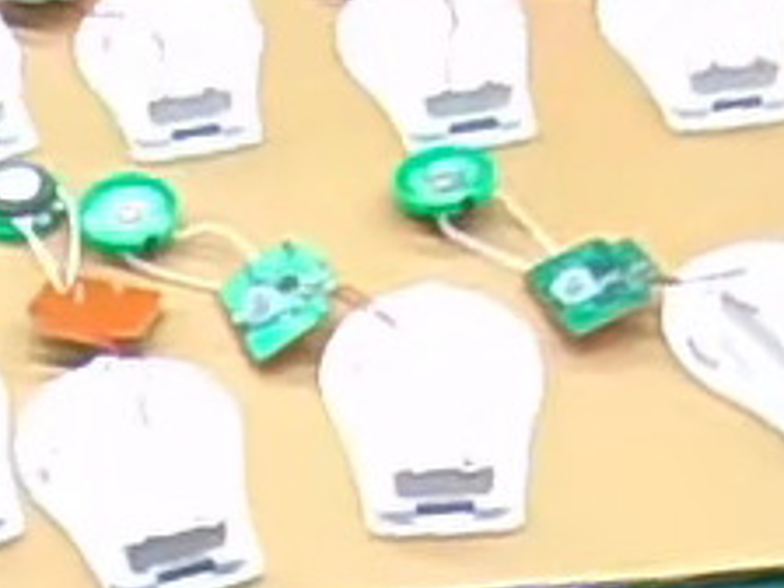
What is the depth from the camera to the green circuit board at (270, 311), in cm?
55.0
